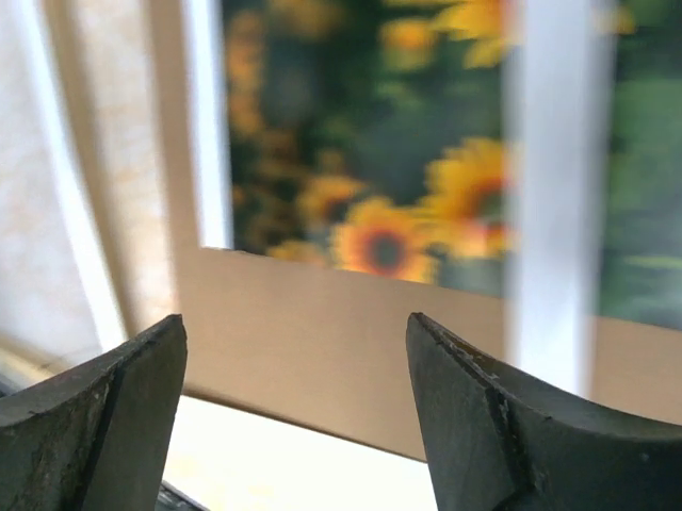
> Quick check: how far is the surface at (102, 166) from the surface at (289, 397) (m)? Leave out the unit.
0.192
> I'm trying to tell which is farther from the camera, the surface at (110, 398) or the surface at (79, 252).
surface at (79, 252)
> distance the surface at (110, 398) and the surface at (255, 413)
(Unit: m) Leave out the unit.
0.214
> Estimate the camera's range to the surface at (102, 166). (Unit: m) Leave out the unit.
0.293
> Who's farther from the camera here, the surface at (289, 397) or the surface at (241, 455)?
surface at (241, 455)
